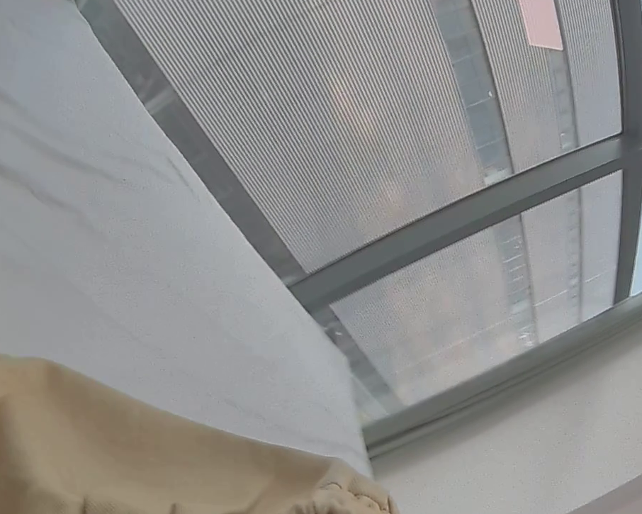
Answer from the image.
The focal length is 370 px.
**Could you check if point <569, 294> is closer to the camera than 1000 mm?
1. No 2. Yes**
1

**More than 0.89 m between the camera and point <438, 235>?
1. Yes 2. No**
1

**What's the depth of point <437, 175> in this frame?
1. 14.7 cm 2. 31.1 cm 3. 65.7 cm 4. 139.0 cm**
4

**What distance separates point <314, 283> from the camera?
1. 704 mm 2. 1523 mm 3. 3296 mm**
2

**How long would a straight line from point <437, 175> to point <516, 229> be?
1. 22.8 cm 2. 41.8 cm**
2

